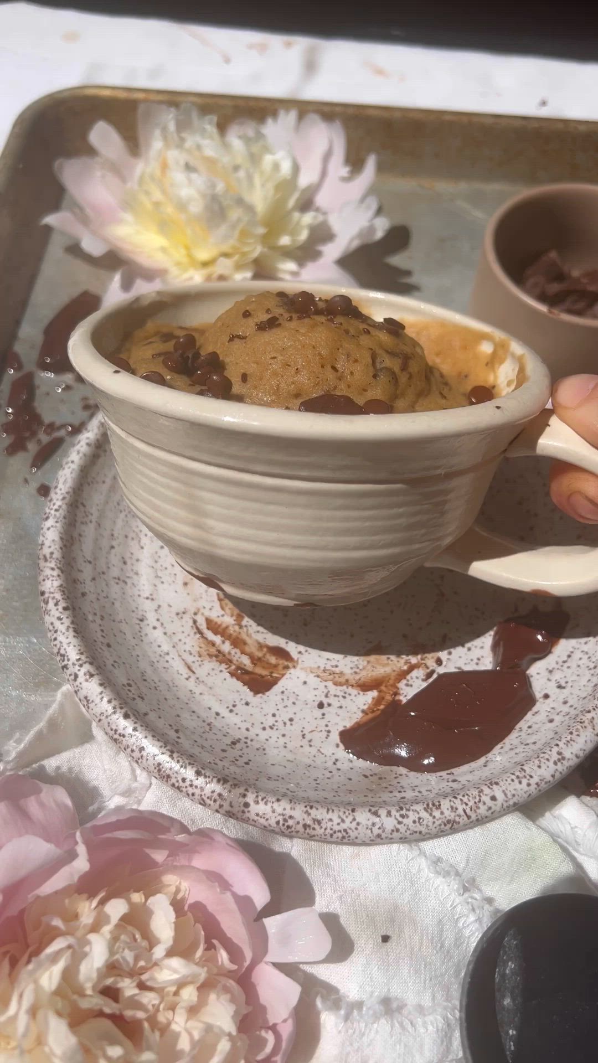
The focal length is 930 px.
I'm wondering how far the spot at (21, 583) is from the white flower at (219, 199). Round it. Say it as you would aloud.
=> six inches
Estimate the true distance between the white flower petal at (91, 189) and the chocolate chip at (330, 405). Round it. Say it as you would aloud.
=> eight inches
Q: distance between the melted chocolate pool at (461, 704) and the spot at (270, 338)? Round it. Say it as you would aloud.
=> four inches
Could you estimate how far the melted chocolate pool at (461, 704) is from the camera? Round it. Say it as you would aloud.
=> ten inches
